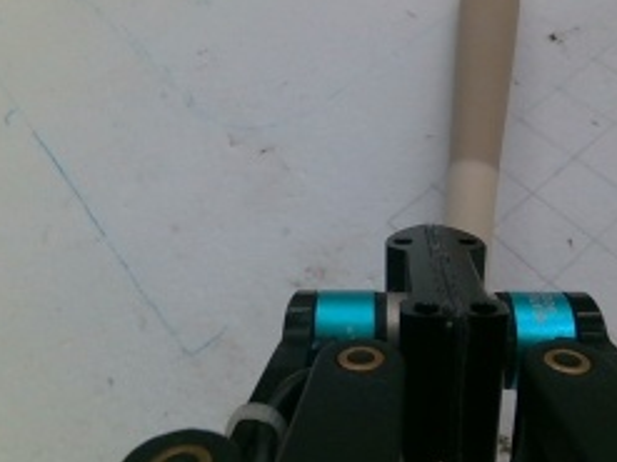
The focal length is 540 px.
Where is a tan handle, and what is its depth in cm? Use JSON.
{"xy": [488, 13], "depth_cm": 20.1}
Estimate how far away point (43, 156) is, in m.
0.204
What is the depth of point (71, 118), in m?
0.213
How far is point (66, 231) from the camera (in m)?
0.183
